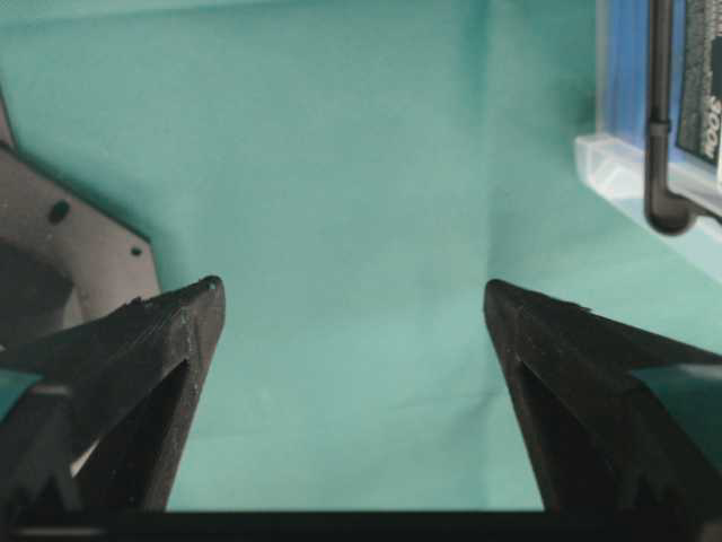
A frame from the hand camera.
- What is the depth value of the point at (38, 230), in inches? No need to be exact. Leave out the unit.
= 14
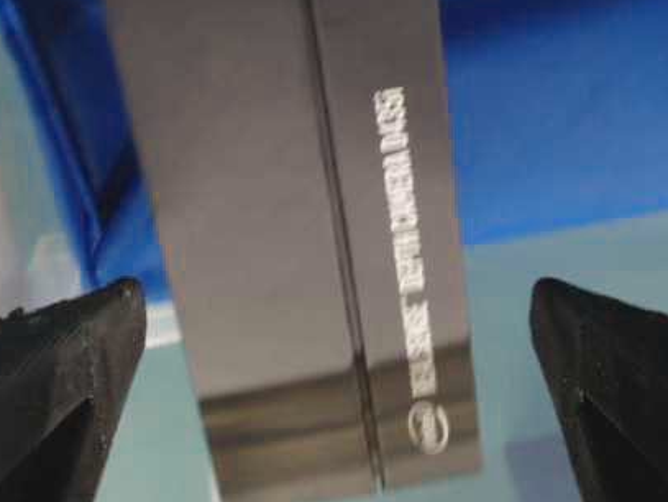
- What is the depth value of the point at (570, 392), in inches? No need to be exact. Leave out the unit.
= 6
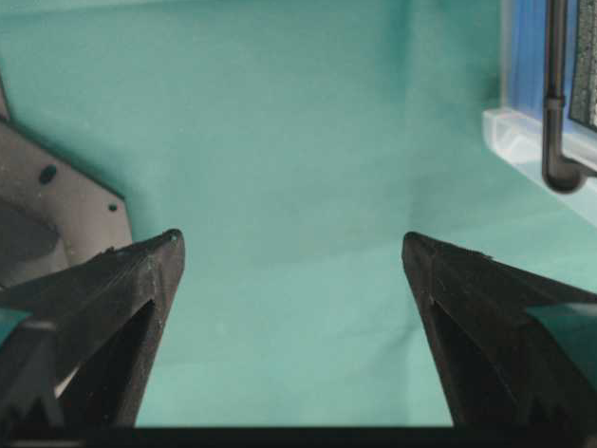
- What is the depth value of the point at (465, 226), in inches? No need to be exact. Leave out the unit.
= 17
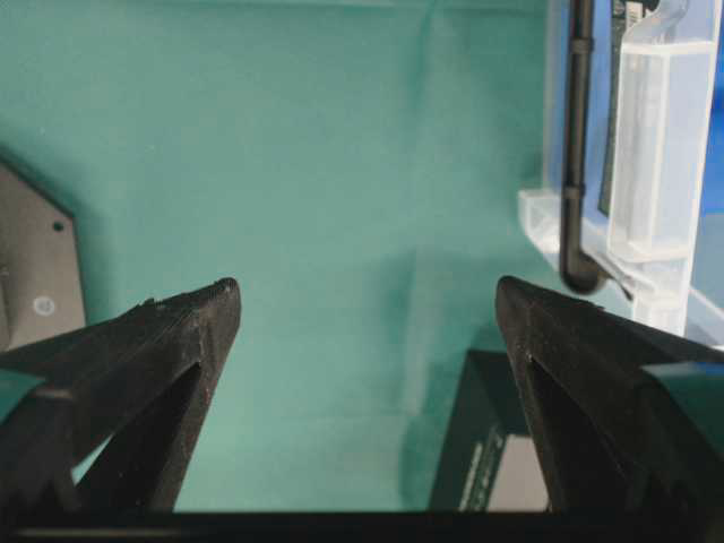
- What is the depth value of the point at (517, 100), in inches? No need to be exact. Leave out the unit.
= 15
